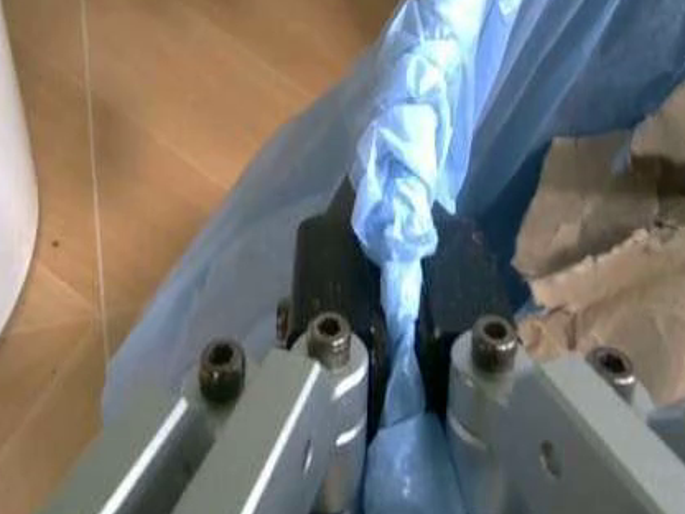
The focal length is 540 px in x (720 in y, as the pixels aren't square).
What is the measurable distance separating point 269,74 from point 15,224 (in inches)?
11.93

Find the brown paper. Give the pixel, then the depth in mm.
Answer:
(671, 254), 203 mm

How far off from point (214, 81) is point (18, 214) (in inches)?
9.63

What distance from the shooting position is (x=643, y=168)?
21.3cm

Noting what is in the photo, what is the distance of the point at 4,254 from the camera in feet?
1.315

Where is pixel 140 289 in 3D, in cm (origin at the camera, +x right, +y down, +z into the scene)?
(-18.0, 2.1, 47.8)

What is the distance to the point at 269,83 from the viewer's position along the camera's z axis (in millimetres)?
614

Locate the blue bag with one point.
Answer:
(394, 195)

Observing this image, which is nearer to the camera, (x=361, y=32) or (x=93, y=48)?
(x=93, y=48)

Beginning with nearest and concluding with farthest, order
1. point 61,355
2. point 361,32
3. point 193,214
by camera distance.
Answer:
1. point 61,355
2. point 193,214
3. point 361,32

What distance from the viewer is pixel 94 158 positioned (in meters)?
0.518

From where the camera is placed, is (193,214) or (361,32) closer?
(193,214)

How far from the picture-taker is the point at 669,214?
8.20 inches

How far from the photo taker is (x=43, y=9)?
57.6cm

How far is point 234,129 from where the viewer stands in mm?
575

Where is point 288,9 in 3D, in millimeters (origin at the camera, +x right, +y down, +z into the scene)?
(-69, -240, 673)

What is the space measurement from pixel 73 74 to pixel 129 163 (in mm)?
107

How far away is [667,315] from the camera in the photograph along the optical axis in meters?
0.190

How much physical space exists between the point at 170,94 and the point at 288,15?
183 millimetres
